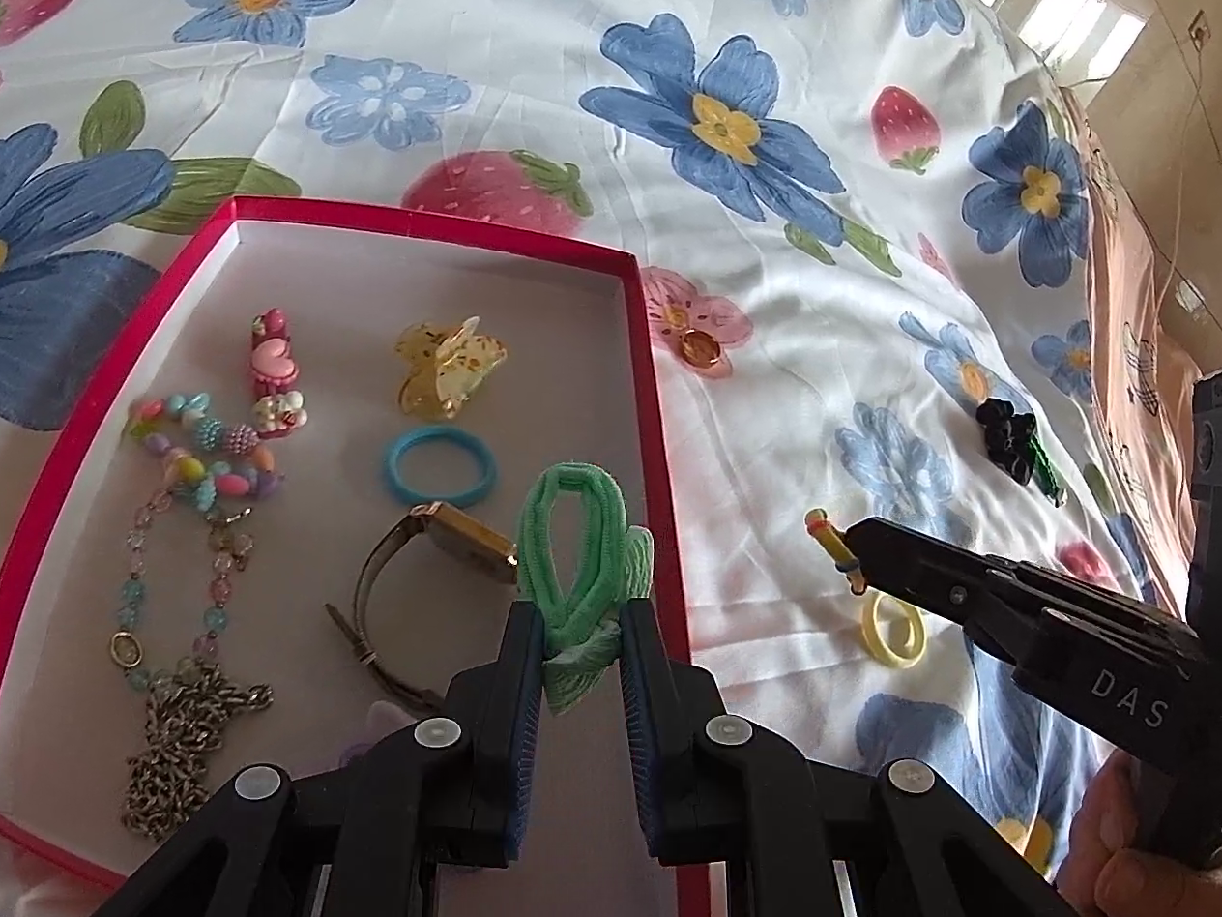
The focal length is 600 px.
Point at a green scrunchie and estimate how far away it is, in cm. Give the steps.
Location: (617, 553)
Edge pixels: (520, 588), (650, 588)
Apparent size = 650 - 520 = 130 px
Real size ≈ 2.9 cm
Depth = focal length · real size / apparent size = 600 · 2.9 / 130 = 13.4 cm
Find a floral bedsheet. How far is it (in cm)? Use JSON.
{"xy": [869, 191], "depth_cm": 55.9}
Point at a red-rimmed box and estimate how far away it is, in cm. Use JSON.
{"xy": [558, 383], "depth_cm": 25.7}
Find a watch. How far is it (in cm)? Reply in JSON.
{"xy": [455, 531], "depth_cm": 17.7}
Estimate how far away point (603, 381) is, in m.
0.27
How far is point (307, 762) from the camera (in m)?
0.14
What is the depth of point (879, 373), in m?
0.36
